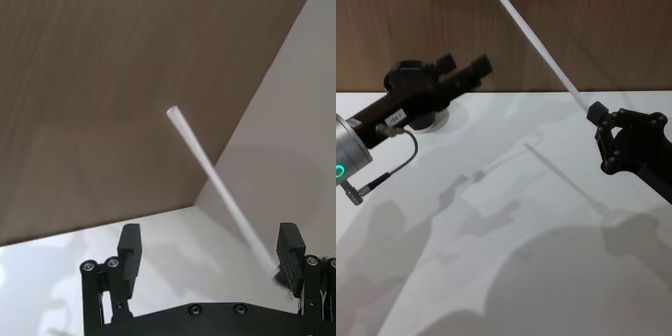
1. How far from the camera would you say the surface at 17,234 is? Report lengths in inches.
18.6 inches.
2. whats closer to the camera the surface at 73,46 or the surface at 332,245
The surface at 73,46.
3. Along the viewing direction, how far away is the surface at 295,65? Report lengths in inches.
25.7 inches.
4. Measure the straight-line distance from the surface at 264,56 to the surface at 91,128. Report lengths in inches.
16.9 inches.
